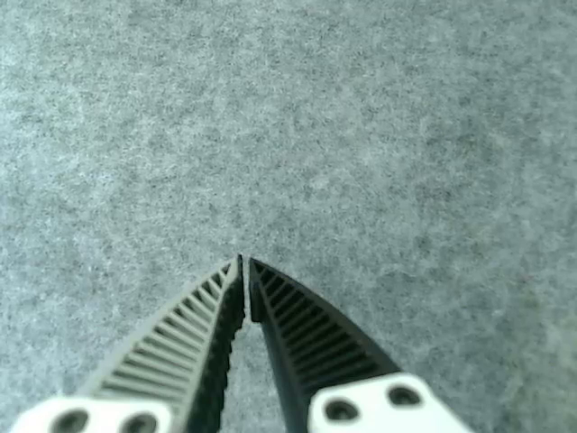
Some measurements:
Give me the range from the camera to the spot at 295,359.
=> Roughly 9 centimeters.
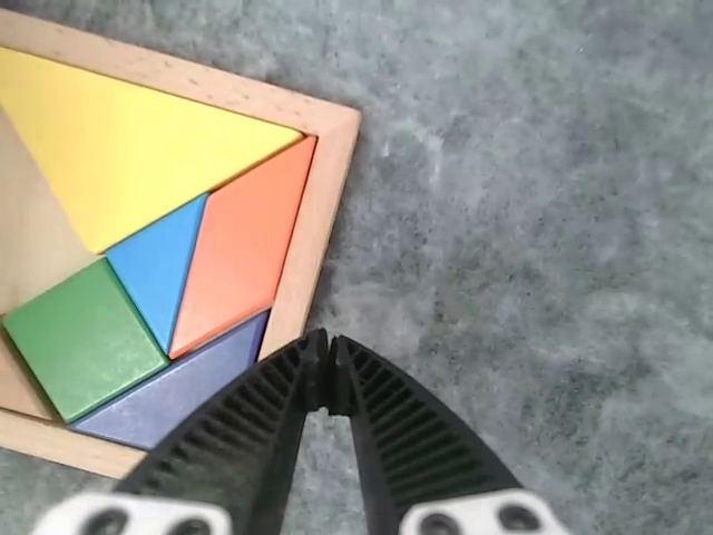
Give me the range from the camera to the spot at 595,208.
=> Roughly 15 centimeters.
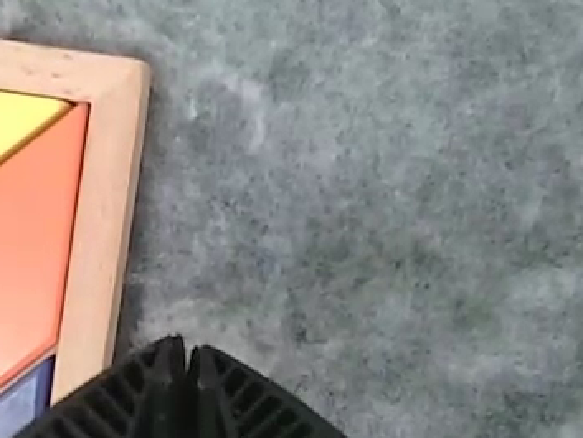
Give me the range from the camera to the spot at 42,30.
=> Roughly 15 centimeters.
